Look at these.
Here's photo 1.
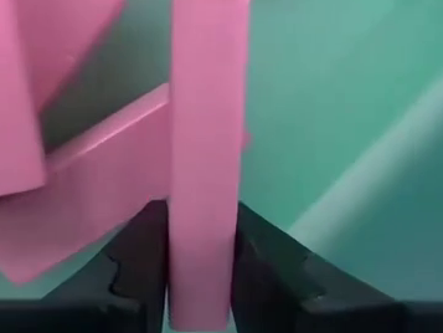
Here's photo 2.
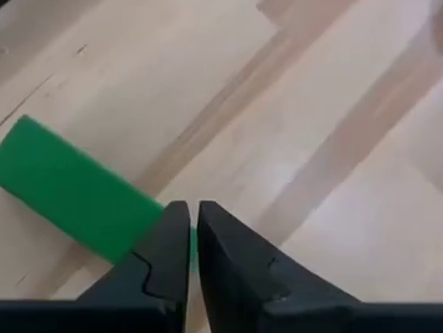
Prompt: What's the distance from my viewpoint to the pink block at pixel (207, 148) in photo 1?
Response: Depth: 7.8 cm.

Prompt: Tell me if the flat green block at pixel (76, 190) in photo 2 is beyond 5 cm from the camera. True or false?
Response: true

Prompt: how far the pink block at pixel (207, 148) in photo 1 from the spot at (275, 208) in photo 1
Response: My estimate is 7.4 cm.

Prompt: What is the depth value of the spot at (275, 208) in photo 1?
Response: Approximately 14.6 cm.

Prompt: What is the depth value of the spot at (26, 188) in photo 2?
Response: 11.9 cm.

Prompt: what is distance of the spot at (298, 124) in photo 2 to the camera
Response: 15.4 cm from the camera.

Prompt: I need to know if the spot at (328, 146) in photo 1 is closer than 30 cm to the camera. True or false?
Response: true

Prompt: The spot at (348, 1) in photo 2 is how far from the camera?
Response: I'd say 16.4 cm.

